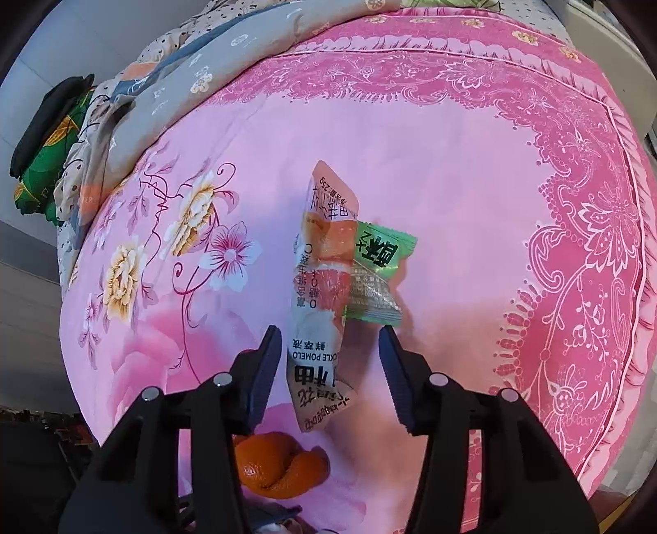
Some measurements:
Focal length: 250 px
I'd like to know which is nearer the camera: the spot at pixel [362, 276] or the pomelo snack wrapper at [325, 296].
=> pomelo snack wrapper at [325, 296]
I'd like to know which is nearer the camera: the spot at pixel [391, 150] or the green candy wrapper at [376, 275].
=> green candy wrapper at [376, 275]
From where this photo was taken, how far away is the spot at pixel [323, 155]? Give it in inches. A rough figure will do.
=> 8
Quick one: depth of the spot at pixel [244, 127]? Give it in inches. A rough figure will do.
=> 10
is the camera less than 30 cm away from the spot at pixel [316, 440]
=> yep
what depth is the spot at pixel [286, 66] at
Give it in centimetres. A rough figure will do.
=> 29
